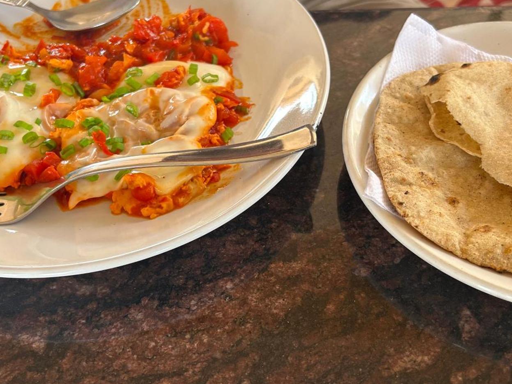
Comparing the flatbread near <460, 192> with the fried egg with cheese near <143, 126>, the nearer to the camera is the flatbread.
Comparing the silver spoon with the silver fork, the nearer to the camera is the silver fork.
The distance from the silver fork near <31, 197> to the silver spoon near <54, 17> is 15.3 cm.
